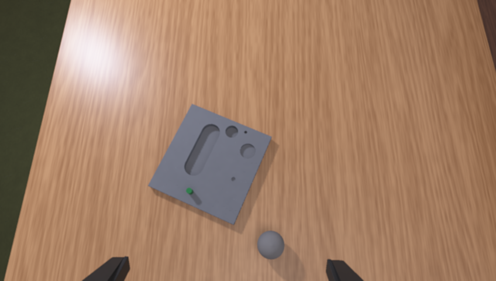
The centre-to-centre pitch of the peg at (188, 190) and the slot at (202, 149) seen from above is 7.1 cm.
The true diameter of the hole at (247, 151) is 2.5 cm.
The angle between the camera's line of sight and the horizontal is 73 deg.
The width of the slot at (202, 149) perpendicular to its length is 3.1 cm.
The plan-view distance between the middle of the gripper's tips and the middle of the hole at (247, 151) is 14.5 cm.
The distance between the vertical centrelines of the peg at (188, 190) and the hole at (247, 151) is 11.1 cm.
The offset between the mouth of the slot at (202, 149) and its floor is 1.0 cm.
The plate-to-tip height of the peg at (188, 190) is 1.5 cm.
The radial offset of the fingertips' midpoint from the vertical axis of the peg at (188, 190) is 10.9 cm.
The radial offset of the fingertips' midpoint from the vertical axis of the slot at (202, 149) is 16.0 cm.
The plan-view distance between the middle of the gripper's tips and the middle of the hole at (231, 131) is 17.8 cm.
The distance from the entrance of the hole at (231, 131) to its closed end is 1.0 cm.
